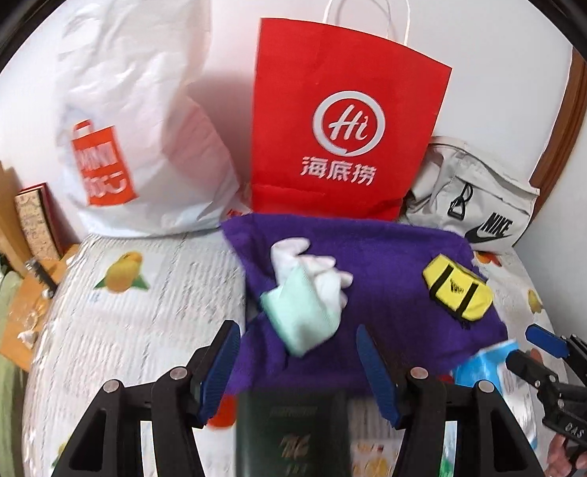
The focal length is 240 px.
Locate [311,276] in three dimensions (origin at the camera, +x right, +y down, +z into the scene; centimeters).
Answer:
(1.6, 3.6, 22.5)

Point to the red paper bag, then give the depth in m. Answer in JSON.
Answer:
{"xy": [342, 119], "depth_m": 0.257}

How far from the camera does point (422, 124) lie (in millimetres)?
253

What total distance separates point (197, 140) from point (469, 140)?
50.4 cm

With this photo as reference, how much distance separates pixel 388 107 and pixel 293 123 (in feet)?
0.376

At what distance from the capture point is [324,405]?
13.4cm

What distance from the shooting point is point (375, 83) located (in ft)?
0.733

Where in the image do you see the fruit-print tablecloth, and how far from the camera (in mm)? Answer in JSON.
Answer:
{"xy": [144, 305], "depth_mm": 229}

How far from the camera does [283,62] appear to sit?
0.212 meters

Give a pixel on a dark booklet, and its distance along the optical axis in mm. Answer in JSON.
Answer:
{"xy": [294, 444], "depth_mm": 113}

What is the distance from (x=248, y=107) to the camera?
0.337 metres

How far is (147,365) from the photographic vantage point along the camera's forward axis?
0.183 m

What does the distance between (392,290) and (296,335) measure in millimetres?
147

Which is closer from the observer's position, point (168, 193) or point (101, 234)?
point (168, 193)

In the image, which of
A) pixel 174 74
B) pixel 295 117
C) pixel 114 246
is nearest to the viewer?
pixel 174 74

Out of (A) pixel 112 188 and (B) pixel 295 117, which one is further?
(B) pixel 295 117

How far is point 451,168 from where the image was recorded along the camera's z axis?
12.27 inches

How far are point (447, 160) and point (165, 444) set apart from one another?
0.416m

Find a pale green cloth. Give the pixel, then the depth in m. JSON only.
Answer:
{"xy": [302, 316], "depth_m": 0.215}

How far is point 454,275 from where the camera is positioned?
28.7 centimetres

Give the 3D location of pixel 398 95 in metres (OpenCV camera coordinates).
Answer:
(0.120, -0.171, 0.230)
